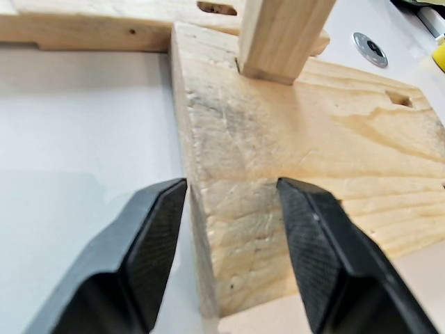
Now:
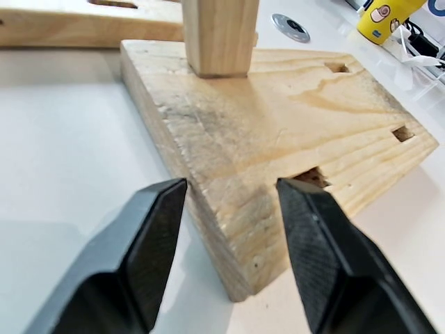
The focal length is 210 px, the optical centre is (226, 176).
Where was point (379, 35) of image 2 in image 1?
out of view
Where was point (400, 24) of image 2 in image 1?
out of view
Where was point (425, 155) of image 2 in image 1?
out of view
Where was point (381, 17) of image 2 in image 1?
out of view
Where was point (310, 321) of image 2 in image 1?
on the gripper
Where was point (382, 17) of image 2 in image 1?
out of view
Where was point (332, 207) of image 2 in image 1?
on the gripper
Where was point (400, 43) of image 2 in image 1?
out of view
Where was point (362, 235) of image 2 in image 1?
on the gripper
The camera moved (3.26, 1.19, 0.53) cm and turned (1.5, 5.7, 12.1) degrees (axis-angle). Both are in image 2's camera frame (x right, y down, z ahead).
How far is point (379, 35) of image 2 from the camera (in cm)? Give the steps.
Match in image 1: out of view, so can't triangulate
Depth ≈ 42.5 cm
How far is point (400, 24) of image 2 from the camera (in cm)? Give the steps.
Match in image 1: out of view, so can't triangulate
Depth ≈ 41.3 cm
